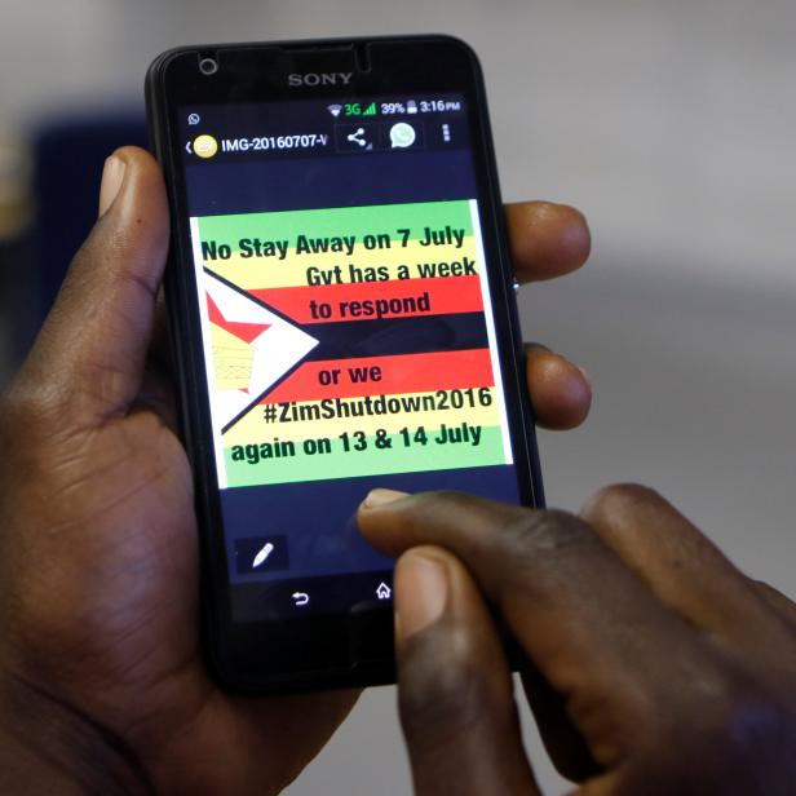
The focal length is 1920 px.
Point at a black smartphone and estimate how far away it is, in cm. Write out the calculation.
Position in the image: (332, 331)
Edge pixels: (322, 682), (343, 41)
Apparent size = sqrt((343 - 322)**2 + (682 - 41)**2) = 641 px
Physical size ~ 13.4 cm
Depth = focal length * physical size / apparent size = 1920 * 13.4 / 641 = 40.1 cm
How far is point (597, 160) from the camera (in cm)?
59.6
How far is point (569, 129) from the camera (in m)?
0.596
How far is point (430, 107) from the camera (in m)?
0.414
